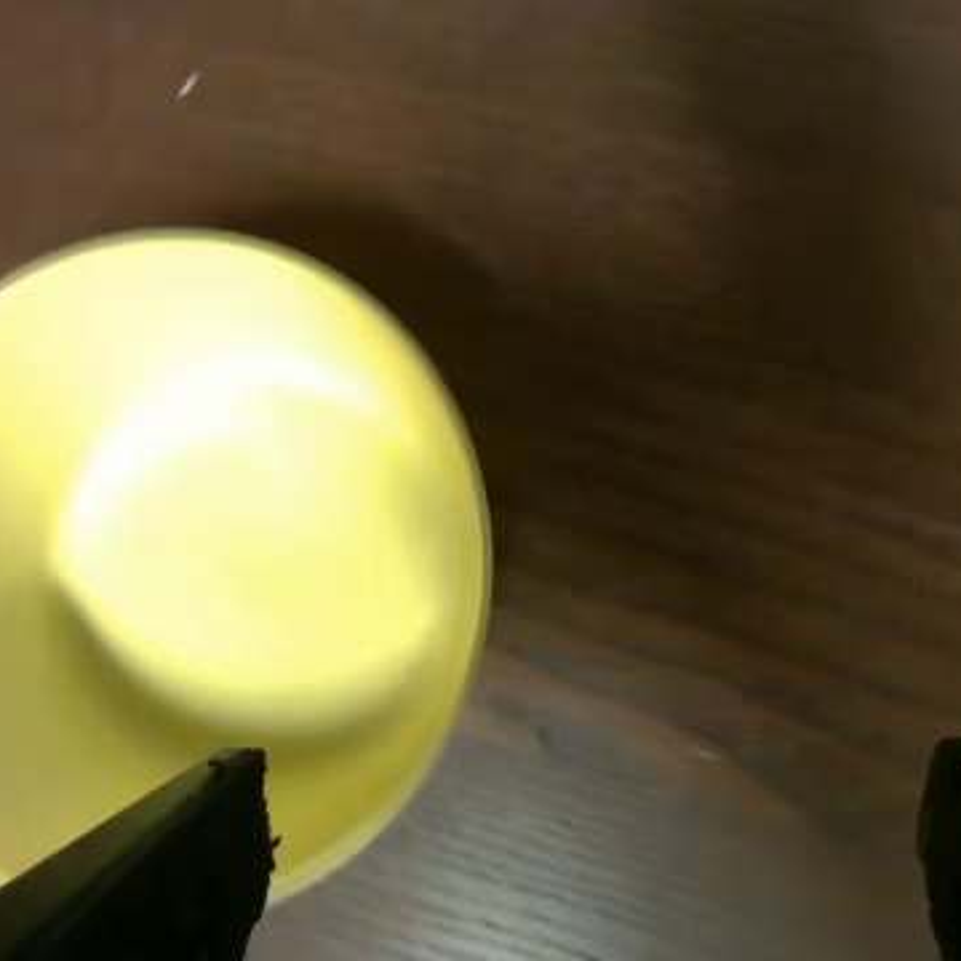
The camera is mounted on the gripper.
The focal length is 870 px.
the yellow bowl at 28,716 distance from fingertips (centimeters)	13.3
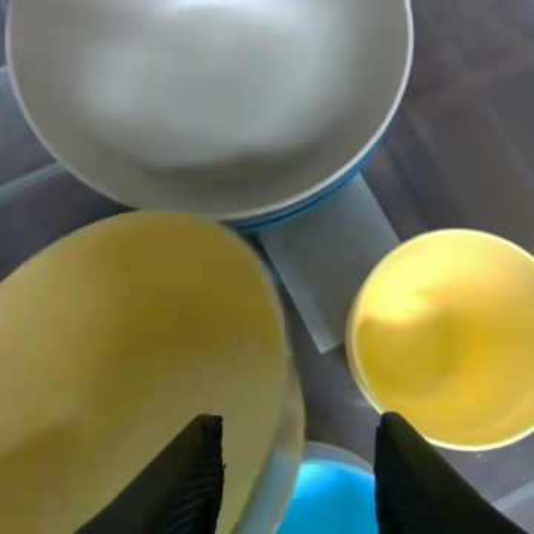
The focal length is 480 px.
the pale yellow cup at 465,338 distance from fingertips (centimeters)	16.3
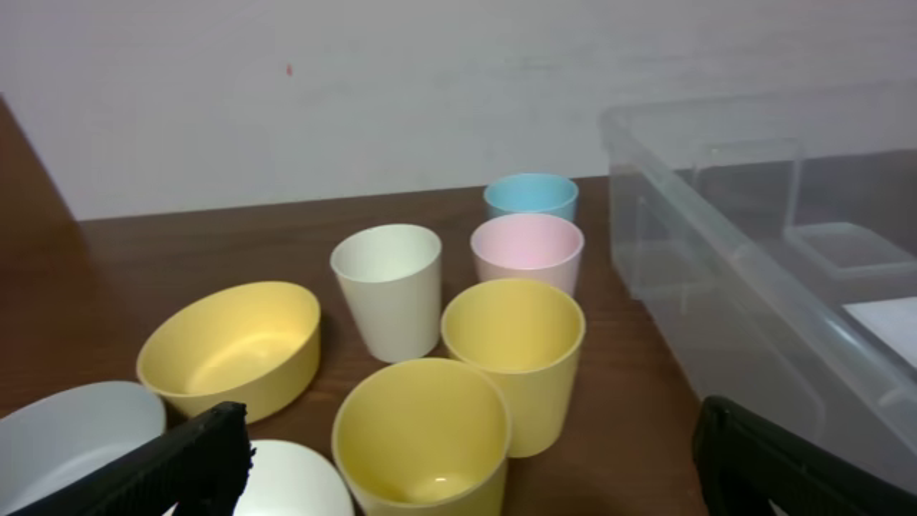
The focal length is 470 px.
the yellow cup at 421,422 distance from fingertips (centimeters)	15.7
